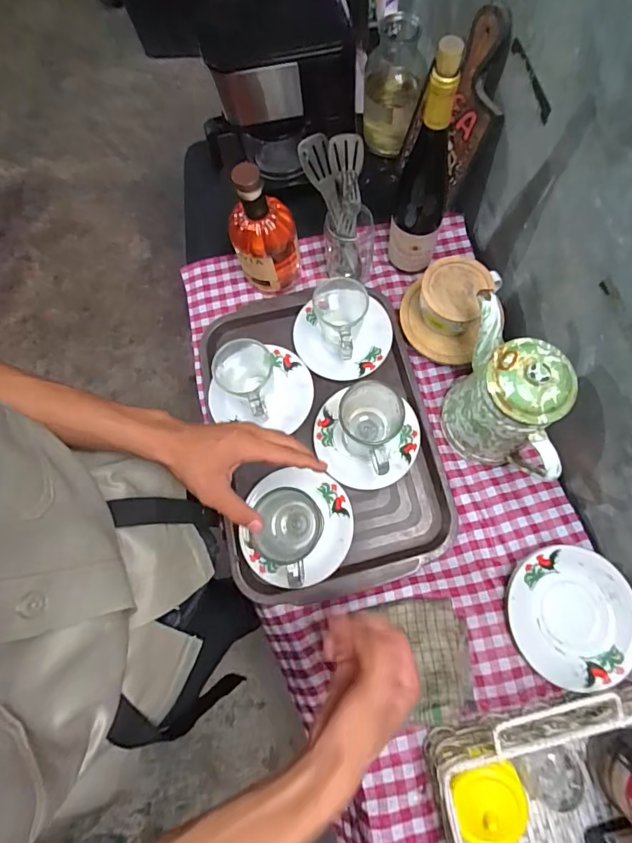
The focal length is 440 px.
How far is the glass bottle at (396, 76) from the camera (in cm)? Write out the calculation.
Edges: (411, 12), (374, 154)
Real span ≈ 24.4 cm
Span in pixels = √((411 − 374)² + (154 − 12)²) = 147 px
Distance = focal length × real span ÷ span in pixels = 440 × 24.4 ÷ 147 = 73.0 cm
